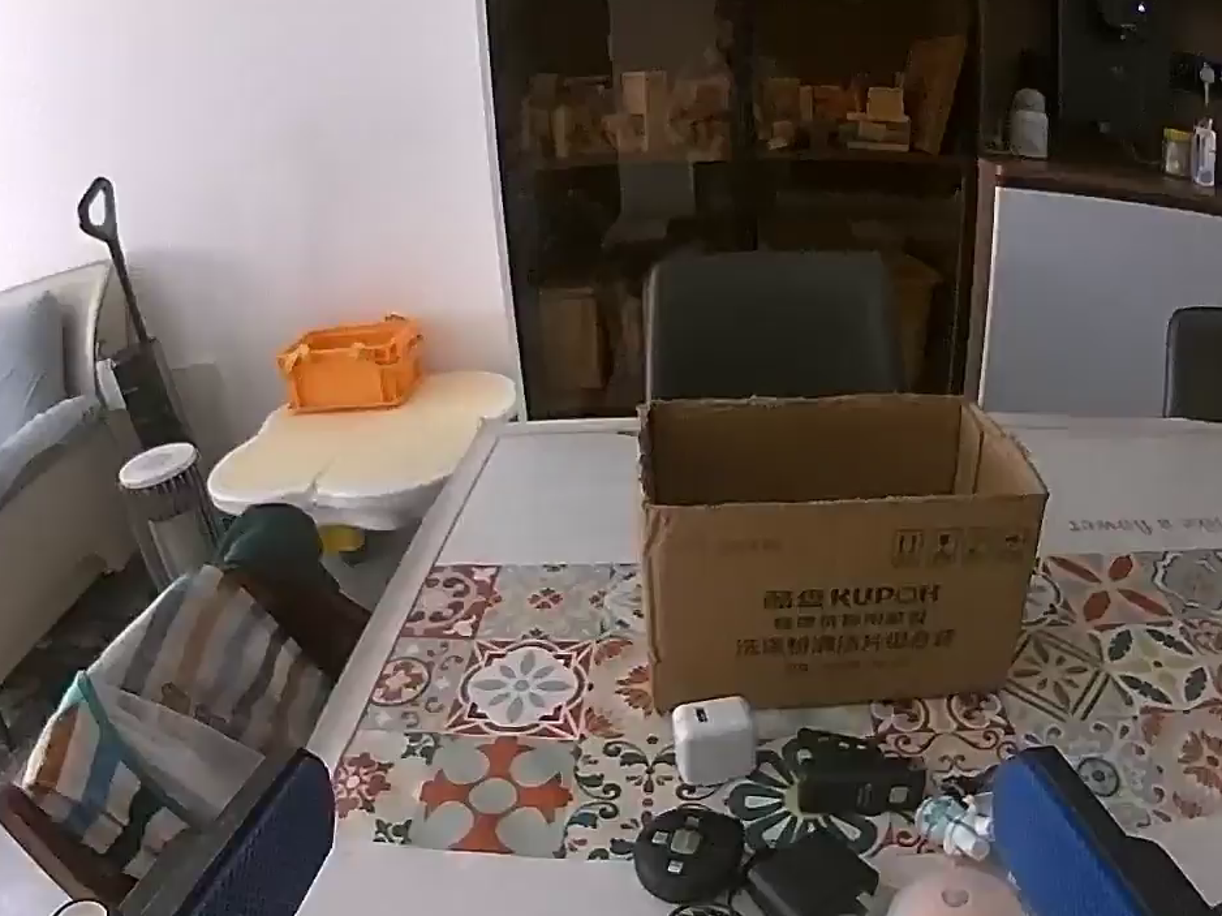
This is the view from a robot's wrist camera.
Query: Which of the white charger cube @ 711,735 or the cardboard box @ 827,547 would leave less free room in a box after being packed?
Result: the cardboard box
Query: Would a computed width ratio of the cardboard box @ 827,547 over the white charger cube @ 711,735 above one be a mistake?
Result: no
